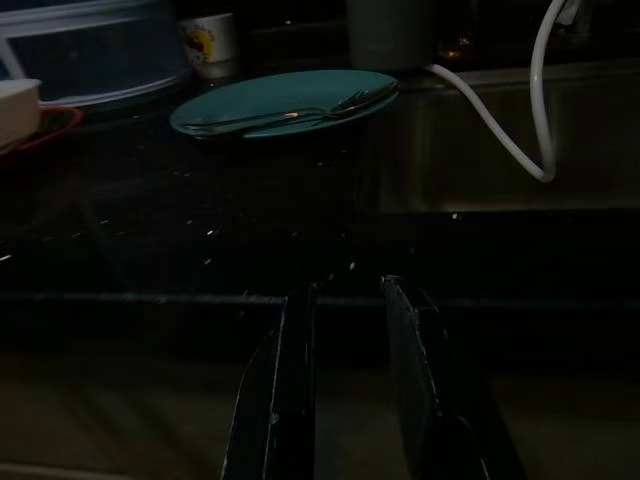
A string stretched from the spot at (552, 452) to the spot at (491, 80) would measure 49 cm.
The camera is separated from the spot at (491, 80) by 53 cm.
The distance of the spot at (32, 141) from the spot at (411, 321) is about 44 cm.
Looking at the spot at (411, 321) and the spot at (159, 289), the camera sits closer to the spot at (411, 321).
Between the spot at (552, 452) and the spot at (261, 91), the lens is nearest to the spot at (552, 452).
